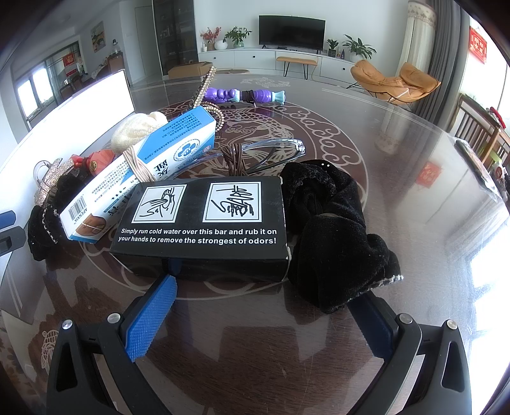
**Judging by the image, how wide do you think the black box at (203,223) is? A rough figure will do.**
6 cm, roughly.

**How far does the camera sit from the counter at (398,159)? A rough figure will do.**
Roughly 19 cm.

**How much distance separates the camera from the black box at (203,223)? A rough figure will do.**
Close to 9 cm.

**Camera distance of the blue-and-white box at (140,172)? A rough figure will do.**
The blue-and-white box at (140,172) sits about 11 cm away.

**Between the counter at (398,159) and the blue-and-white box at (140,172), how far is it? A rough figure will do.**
27 cm

